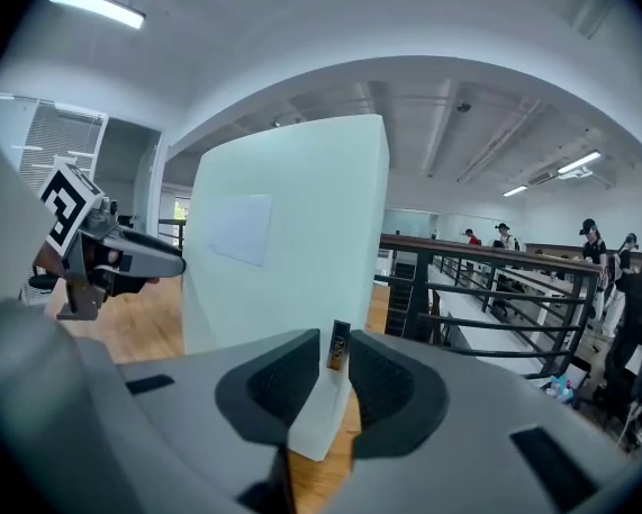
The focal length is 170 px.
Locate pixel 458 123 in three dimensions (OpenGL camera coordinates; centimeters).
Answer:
(293.0, 289.7, -234.4)

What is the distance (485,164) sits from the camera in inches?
123.70

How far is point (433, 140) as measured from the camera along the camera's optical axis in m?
3.168

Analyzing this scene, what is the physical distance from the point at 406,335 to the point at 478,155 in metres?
5.491

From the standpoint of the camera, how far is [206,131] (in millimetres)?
1614

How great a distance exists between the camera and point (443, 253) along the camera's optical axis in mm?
718

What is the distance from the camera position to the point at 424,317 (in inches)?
30.98

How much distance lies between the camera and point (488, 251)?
24.10 inches

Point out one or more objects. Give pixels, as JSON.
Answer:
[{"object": "case", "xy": [290, 234]}]

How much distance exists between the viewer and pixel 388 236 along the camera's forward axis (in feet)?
2.758

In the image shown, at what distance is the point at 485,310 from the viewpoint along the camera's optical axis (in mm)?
1721

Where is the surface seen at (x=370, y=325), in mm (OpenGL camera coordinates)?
(130, -185, -425)
